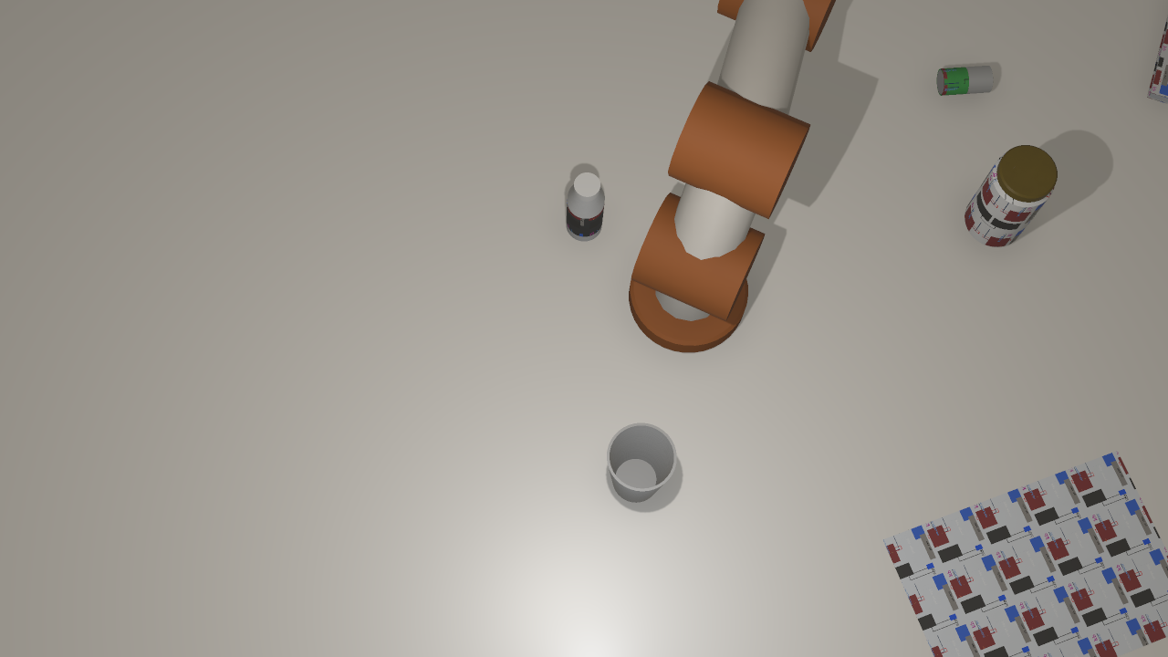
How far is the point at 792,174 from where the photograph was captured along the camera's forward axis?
6.314ft

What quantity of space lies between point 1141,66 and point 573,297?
77.8 cm

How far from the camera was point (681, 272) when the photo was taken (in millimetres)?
1698

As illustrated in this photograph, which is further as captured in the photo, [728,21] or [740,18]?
[728,21]

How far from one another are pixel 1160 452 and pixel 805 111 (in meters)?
0.580

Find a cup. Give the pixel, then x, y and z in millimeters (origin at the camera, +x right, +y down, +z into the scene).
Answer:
[641, 461], at (65, 151, 1801)

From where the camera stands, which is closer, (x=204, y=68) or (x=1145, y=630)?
(x=1145, y=630)

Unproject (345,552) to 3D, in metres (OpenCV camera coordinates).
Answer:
(-0.265, 0.249, 1.762)

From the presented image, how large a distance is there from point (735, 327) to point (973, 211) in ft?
1.035

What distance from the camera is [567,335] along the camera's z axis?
6.071 feet

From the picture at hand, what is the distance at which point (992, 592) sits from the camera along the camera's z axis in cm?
176.9

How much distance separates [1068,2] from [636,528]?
0.878m

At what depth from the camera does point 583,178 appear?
178.5cm

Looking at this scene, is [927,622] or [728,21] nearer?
[927,622]

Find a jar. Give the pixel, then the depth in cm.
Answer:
(1011, 195), 177.2 cm

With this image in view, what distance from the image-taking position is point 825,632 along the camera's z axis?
174.9 centimetres

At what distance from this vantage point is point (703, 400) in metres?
1.830

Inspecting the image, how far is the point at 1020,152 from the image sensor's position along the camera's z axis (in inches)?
70.05

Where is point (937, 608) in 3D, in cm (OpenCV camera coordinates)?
(39.3, 31.1, 176.2)
